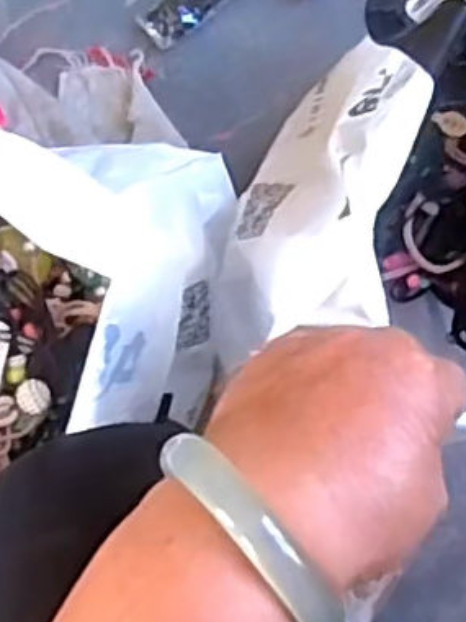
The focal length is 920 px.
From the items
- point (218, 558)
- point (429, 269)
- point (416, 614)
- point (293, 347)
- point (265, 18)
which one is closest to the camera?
point (218, 558)

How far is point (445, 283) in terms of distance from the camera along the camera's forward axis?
1.755ft

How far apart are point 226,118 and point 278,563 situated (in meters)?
0.405

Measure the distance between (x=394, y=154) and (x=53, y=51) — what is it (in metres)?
0.382

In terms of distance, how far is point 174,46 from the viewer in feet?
2.083

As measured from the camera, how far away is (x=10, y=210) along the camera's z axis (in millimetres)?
486

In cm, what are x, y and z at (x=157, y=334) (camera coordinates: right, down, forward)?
(-3.8, 1.1, 48.5)

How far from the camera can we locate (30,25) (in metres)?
0.651

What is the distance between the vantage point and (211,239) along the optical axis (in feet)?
1.879

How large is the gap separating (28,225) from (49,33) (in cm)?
22.7

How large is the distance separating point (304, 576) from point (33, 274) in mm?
313

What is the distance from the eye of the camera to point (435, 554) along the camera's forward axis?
747 mm

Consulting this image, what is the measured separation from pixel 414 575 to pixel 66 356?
0.377 metres

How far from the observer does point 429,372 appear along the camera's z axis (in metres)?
0.290

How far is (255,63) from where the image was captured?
2.053 ft

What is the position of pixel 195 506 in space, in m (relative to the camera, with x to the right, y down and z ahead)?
(-0.010, 0.054, 0.270)

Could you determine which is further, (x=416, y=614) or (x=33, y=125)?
(x=416, y=614)

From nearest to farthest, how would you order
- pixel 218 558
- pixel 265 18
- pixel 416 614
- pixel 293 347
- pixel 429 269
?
pixel 218 558 < pixel 293 347 < pixel 429 269 < pixel 265 18 < pixel 416 614

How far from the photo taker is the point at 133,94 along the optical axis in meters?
0.629

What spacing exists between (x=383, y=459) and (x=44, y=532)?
0.141m

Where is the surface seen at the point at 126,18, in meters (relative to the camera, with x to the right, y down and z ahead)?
(-0.076, -0.208, 0.646)

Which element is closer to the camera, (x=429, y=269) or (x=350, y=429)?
(x=350, y=429)
